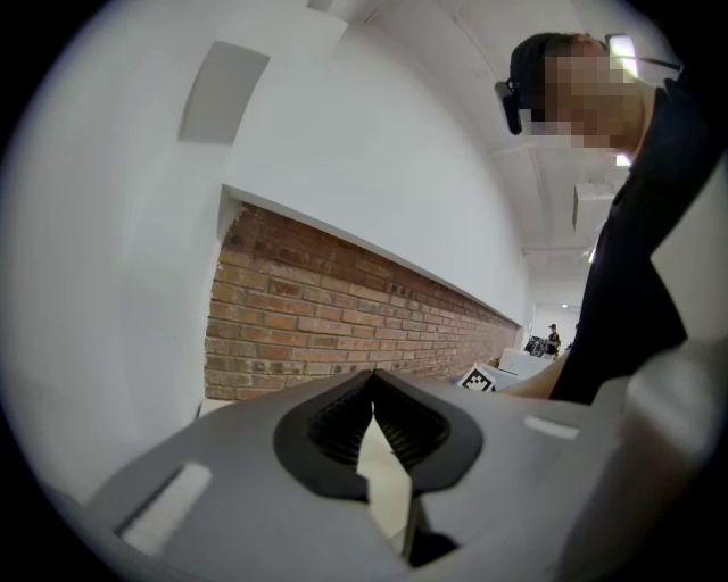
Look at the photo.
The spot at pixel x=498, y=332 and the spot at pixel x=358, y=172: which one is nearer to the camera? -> spot at pixel x=358, y=172
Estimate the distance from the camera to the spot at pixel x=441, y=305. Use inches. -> 43.6
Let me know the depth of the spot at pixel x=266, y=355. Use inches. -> 21.1
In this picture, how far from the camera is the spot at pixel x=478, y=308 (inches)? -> 59.6
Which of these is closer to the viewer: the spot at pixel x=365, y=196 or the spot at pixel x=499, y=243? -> spot at pixel x=365, y=196
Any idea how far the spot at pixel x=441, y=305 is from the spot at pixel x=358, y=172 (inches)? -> 37.4
